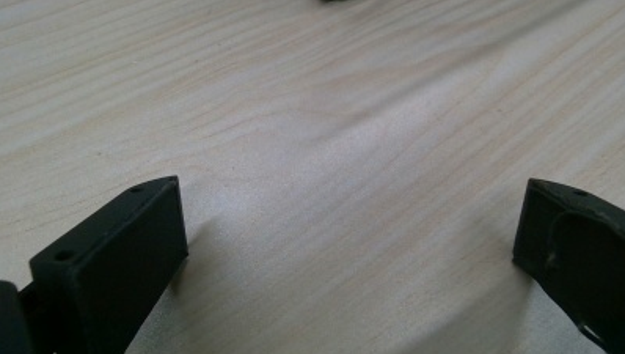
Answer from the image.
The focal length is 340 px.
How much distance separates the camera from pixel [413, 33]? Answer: about 5.3 inches
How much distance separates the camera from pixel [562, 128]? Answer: about 4.6 inches
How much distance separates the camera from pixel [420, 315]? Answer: about 3.6 inches
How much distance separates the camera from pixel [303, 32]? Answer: about 5.4 inches
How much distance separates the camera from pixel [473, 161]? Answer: about 4.4 inches
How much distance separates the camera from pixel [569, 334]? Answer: about 3.5 inches
